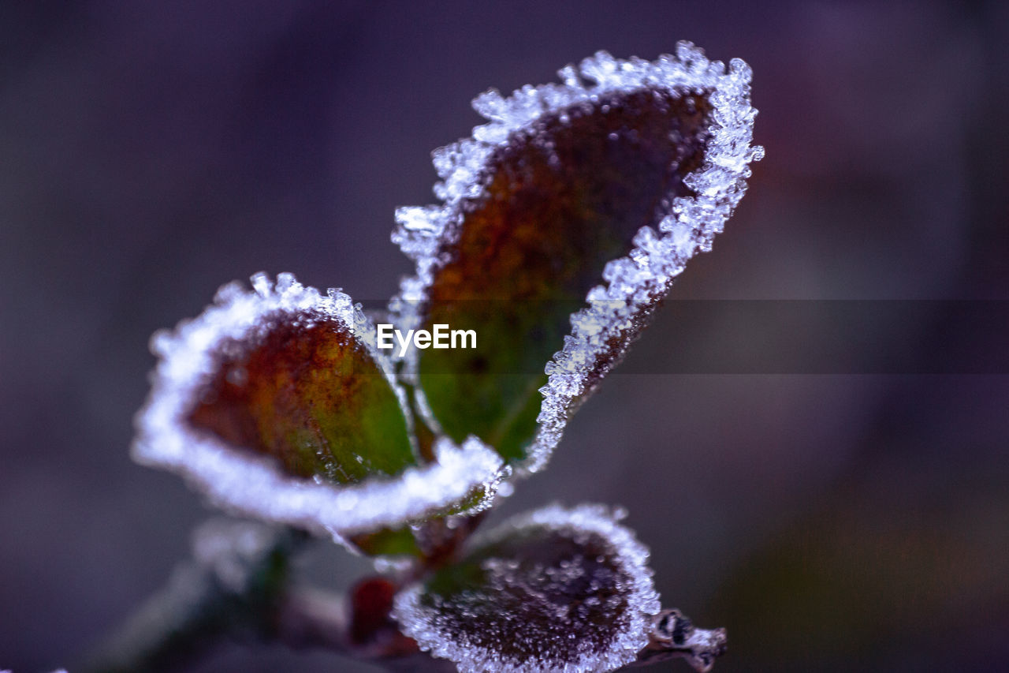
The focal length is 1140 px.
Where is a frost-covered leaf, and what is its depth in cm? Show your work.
Pixel: (568, 237)
Opposite edges: (432, 421), (701, 51)
Size in the image = √((701 - 432)² + (421 - 51)²) = 457 px
Real size ≈ 1.9 cm
Distance from the camera = focal length · real size / size in the image = 1140 · 1.9 / 457 = 4.7 cm
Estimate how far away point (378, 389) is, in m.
0.045
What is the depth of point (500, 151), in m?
0.047
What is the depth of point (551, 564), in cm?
4.5
